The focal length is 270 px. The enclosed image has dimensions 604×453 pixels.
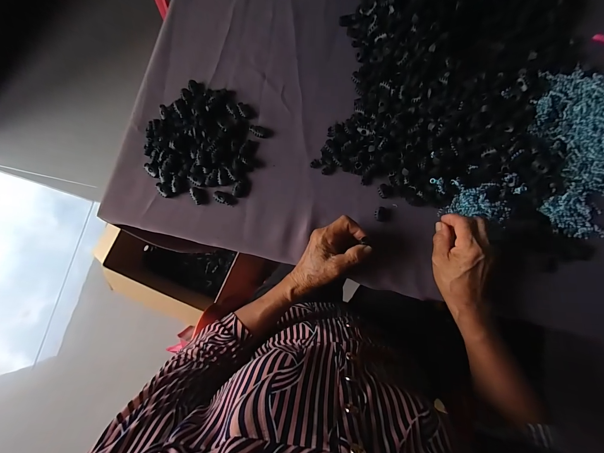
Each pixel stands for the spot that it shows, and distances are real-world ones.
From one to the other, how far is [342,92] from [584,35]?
41.4 cm

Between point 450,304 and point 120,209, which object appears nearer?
point 450,304

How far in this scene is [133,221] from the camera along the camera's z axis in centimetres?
42.1

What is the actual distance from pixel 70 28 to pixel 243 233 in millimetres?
1576

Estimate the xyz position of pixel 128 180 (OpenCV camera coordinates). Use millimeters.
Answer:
(-277, -73, 423)

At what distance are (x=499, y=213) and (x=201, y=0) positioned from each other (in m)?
0.607

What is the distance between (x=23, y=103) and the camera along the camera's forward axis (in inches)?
46.69

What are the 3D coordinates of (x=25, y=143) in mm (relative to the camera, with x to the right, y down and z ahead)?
(-1304, -394, 1253)

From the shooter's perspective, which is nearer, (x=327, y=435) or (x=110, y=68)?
(x=327, y=435)

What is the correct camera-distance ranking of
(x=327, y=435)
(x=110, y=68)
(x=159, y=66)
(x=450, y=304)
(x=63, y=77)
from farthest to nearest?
(x=110, y=68), (x=63, y=77), (x=159, y=66), (x=450, y=304), (x=327, y=435)

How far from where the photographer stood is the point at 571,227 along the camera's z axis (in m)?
0.397

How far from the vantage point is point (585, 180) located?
0.397m

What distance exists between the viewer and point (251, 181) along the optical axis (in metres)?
0.425

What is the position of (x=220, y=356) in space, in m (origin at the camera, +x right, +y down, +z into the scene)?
(-0.106, 0.169, 0.343)

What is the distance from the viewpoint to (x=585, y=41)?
44.0cm

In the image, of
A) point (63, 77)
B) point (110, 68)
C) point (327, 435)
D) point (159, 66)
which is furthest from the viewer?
point (110, 68)

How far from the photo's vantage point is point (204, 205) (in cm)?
42.2

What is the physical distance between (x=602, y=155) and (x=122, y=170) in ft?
2.425

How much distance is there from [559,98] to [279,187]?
0.452 m

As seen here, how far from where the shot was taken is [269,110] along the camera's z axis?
44.0 cm

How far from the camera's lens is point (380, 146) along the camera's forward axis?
390 millimetres

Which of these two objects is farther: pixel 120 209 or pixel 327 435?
pixel 120 209

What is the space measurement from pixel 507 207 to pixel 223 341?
45.3 centimetres
